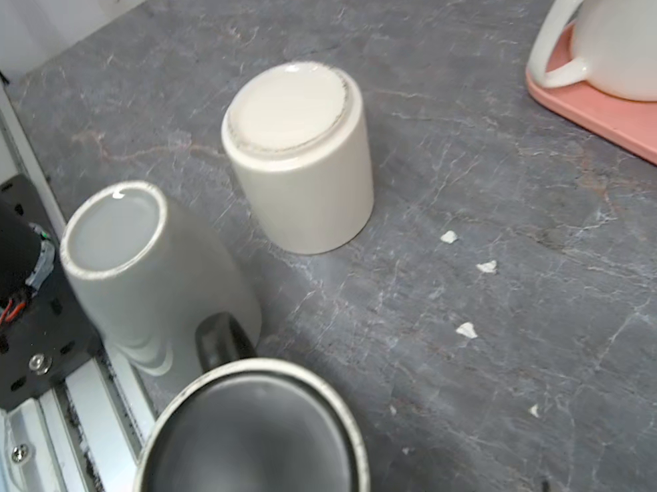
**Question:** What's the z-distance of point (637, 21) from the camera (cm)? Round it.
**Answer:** 28 cm.

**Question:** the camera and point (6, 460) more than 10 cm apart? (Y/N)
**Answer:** Y.

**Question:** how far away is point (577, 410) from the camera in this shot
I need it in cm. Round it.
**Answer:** 23 cm.

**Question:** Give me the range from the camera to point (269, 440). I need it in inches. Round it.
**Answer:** 6 in.

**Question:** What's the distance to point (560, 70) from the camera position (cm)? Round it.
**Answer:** 33 cm.

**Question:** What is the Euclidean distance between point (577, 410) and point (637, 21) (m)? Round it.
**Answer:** 0.21 m.

